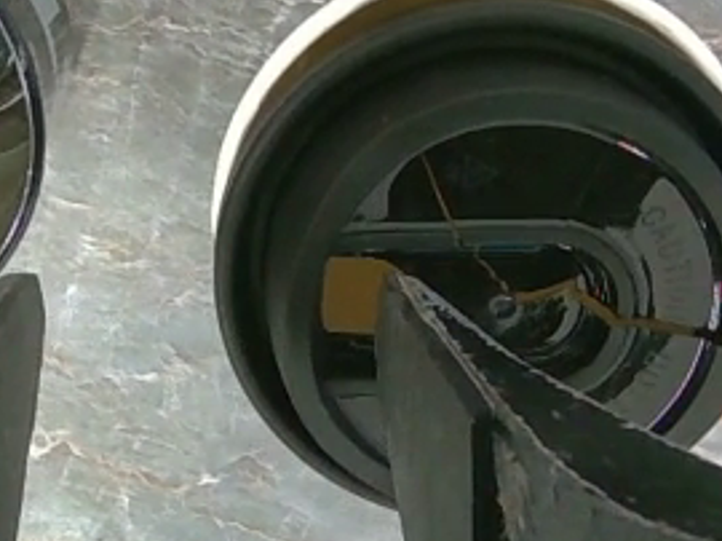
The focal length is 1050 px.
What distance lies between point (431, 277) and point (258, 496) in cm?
18.3

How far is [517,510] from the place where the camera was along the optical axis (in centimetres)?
8.7

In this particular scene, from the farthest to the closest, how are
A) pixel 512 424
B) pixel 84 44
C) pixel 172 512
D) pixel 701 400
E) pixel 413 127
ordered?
pixel 172 512 → pixel 84 44 → pixel 701 400 → pixel 413 127 → pixel 512 424

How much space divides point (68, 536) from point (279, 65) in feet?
0.712

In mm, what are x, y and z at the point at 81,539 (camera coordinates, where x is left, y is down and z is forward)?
(88, 84, 329)

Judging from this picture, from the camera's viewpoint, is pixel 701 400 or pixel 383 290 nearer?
pixel 383 290

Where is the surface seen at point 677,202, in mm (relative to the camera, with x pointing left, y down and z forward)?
(-45, -10, 157)

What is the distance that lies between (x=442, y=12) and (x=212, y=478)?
0.204 meters

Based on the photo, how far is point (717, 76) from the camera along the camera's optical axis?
0.168 meters

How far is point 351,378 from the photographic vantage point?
0.163 metres

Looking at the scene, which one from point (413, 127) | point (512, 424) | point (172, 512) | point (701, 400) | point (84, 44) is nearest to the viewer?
point (512, 424)

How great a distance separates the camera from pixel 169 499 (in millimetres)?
324

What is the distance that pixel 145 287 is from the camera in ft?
0.974

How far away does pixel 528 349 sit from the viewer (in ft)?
0.550

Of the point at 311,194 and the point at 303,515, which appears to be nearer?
the point at 311,194

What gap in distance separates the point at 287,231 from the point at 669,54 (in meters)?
0.062

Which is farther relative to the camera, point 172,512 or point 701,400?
point 172,512

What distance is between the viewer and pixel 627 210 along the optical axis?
15.7cm

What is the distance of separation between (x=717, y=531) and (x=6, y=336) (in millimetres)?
83

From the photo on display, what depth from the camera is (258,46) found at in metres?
0.272

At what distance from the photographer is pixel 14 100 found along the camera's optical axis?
0.881 ft

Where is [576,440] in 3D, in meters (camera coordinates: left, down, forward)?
(-0.018, 0.014, 0.093)

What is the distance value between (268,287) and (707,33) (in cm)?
17.0
